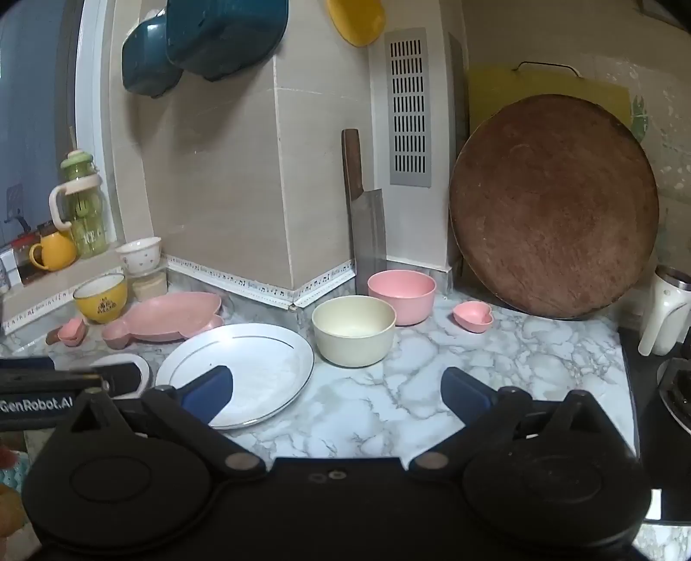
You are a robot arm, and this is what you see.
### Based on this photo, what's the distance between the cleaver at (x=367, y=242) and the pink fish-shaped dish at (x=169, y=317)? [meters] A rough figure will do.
Somewhere around 0.40 m.

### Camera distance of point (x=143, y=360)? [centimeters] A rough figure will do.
41 cm or so.

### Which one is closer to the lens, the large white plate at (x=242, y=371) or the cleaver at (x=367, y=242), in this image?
The large white plate, I think.

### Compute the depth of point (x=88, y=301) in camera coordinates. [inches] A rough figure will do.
Maybe 19 in.

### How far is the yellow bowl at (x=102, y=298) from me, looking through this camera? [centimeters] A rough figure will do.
That's 51 cm.

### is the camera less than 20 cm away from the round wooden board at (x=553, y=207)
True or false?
false

